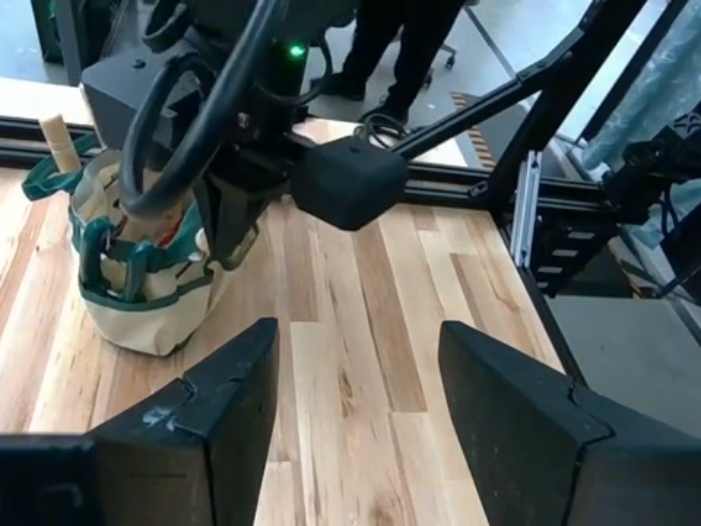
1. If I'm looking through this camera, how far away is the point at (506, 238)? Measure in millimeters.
701
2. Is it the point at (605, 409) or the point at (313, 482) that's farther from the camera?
point at (313, 482)
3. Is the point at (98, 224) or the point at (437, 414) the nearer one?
point at (98, 224)
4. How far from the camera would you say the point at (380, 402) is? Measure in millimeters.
470
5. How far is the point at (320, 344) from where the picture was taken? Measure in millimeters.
495
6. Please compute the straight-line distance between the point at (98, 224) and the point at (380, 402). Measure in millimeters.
303
